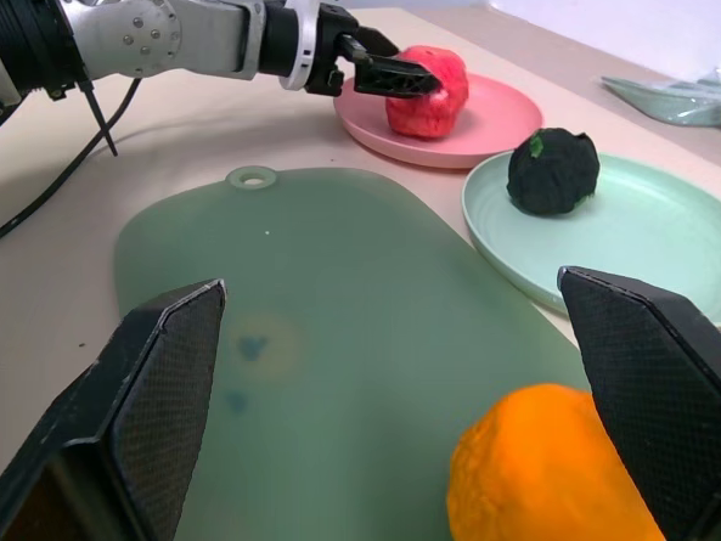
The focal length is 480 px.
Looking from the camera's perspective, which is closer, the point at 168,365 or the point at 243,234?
the point at 168,365

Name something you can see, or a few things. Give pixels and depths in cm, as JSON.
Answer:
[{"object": "green plate", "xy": [643, 240], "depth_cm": 32.8}, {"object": "apple", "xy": [432, 99], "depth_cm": 38.7}]

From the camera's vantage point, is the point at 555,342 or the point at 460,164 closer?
the point at 555,342

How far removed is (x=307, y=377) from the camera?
0.748ft

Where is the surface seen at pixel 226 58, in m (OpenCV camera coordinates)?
(-0.093, -0.148, 0.329)

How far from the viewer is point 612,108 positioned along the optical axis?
1.749 feet

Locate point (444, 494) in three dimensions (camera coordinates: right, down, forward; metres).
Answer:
(0.033, 0.088, 0.190)

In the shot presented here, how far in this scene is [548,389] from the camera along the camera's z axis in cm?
16.8

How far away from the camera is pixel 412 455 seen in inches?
7.94

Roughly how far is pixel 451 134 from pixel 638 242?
182 mm

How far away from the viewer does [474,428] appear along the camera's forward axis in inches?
6.85

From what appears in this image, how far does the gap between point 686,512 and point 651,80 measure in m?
0.709

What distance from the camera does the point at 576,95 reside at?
0.555 metres

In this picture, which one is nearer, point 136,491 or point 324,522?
point 136,491

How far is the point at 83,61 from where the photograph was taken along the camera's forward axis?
0.276m

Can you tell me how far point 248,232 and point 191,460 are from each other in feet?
0.779

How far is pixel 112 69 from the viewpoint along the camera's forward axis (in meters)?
0.292
